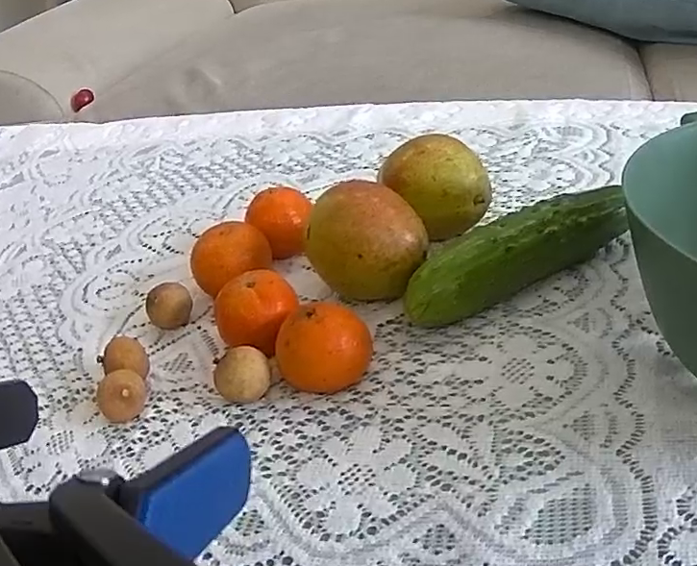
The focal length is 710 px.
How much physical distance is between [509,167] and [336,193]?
18.8cm

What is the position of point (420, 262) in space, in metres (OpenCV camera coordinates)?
(0.037, -0.010, 0.370)

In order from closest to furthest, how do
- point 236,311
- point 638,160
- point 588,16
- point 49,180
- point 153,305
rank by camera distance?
point 638,160
point 236,311
point 153,305
point 49,180
point 588,16

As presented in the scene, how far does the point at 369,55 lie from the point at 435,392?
0.592 m

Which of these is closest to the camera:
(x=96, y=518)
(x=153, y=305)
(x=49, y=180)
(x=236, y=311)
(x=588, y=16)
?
(x=96, y=518)

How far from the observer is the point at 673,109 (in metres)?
0.585

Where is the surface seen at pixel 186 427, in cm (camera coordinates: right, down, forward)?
(-7.8, 6.7, 33.1)

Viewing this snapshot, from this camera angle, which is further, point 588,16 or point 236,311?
point 588,16

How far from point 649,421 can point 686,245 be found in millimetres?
116

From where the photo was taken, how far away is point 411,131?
0.607 m

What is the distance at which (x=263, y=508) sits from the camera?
282 millimetres

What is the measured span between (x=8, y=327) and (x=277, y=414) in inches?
8.72

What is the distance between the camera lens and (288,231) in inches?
17.11

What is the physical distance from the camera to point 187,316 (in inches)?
15.66

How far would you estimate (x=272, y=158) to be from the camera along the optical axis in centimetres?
60.2

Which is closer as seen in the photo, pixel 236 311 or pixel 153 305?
pixel 236 311

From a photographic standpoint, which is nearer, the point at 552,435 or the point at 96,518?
the point at 96,518

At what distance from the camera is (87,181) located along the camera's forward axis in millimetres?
630

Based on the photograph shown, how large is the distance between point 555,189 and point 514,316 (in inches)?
5.91

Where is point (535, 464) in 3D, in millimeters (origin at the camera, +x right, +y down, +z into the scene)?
(73, 73, 276)

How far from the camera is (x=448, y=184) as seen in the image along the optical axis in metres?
0.406

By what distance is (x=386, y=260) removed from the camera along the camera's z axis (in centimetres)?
36.5

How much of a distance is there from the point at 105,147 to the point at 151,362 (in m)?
0.406
